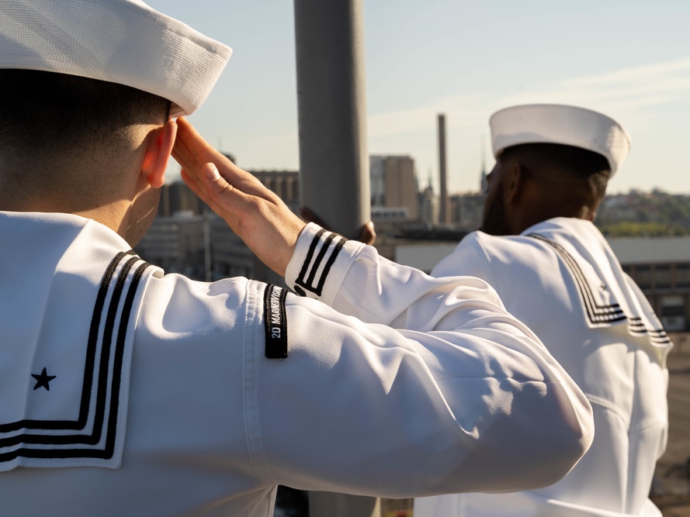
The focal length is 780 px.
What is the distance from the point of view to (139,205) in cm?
153

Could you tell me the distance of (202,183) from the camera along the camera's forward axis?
1842mm

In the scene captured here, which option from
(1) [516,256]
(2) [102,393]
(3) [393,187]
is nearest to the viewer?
(2) [102,393]

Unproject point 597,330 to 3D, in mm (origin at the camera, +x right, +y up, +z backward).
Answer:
(892, -255, -2778)

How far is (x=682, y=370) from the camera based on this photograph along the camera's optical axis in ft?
173

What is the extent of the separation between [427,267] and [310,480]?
37.3m

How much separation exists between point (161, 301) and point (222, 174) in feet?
1.90

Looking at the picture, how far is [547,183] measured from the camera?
328 cm

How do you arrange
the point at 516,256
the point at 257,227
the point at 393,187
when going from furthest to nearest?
1. the point at 393,187
2. the point at 516,256
3. the point at 257,227

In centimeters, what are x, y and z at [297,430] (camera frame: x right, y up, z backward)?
(-7, -27, -124)

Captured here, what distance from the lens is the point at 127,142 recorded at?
143 centimetres

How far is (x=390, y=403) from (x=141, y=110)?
0.71 meters

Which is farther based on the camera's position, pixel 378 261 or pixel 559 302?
pixel 559 302

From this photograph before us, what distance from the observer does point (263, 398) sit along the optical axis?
1.23m

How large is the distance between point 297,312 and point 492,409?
36 centimetres

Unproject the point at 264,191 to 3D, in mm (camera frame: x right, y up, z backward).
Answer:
(-191, 158, -1851)

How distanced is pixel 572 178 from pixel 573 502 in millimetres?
1329

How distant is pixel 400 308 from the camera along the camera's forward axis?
5.53 feet

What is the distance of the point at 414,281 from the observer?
169cm

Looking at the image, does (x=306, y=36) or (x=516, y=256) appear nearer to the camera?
(x=306, y=36)

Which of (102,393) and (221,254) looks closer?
(102,393)

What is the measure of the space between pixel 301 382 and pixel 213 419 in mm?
149

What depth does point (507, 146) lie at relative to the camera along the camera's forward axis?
11.2 feet
